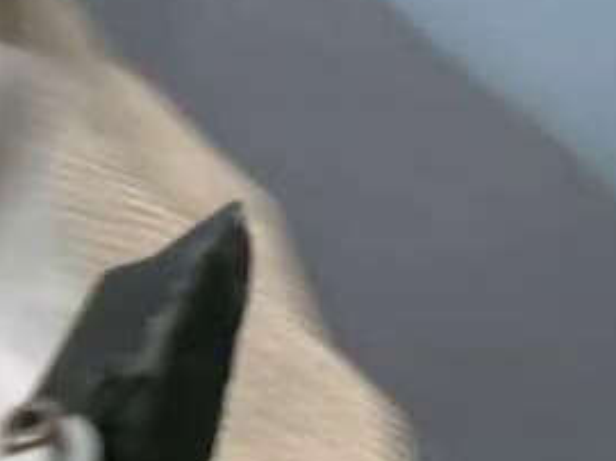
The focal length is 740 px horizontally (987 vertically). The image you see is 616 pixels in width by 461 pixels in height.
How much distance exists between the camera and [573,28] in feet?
1.743

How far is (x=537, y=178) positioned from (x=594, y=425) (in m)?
0.156

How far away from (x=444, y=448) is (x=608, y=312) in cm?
15.2

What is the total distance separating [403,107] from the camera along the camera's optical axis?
1.693ft

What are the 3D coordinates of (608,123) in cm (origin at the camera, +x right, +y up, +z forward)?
(22.7, 6.1, 53.5)

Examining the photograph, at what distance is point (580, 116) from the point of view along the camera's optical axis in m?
0.550

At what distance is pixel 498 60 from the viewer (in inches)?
22.90

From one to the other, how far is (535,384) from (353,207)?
0.440 ft

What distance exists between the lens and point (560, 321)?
1.444ft

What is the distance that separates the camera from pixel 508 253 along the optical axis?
0.463m

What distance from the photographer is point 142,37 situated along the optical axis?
490 mm

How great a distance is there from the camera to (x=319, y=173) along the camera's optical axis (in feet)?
1.513

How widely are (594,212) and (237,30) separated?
268mm

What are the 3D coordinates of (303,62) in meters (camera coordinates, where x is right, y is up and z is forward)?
(-0.001, 0.087, 0.515)

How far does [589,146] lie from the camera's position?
0.552 m

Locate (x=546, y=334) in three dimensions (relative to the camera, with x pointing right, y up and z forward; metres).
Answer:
(0.145, -0.047, 0.431)
